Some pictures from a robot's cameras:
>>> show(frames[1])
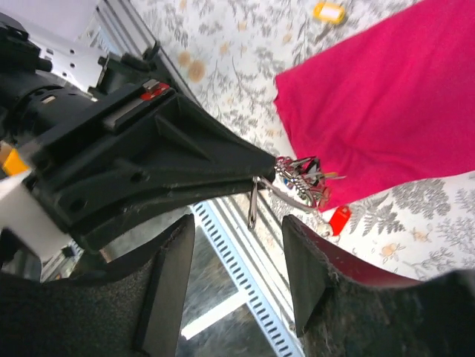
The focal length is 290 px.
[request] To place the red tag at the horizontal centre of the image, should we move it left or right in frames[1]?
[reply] left
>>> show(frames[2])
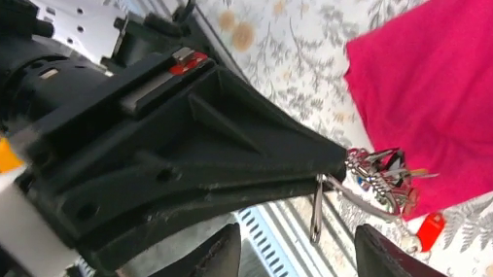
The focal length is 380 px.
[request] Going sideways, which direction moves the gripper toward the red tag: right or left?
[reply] right
